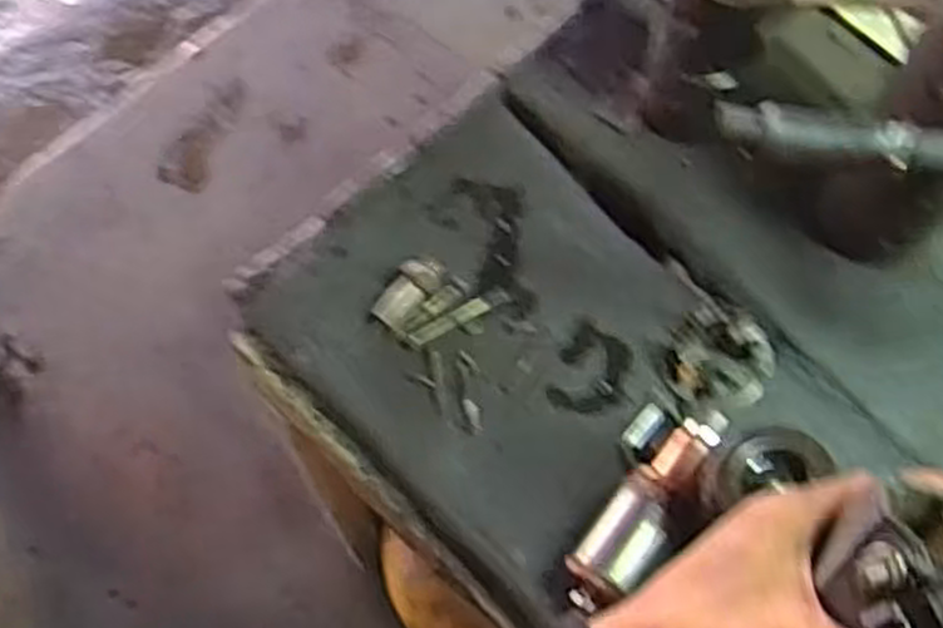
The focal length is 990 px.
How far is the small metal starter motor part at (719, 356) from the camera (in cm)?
72.8
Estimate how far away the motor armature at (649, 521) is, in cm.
68.6
